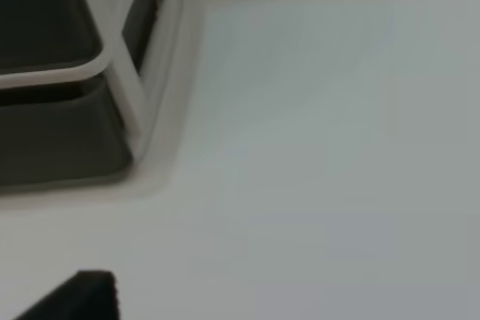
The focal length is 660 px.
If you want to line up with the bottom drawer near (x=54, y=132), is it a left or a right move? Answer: Relative to the gripper, the bottom drawer near (x=54, y=132) is on the left.
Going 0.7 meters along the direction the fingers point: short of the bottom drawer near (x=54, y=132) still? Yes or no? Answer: No.
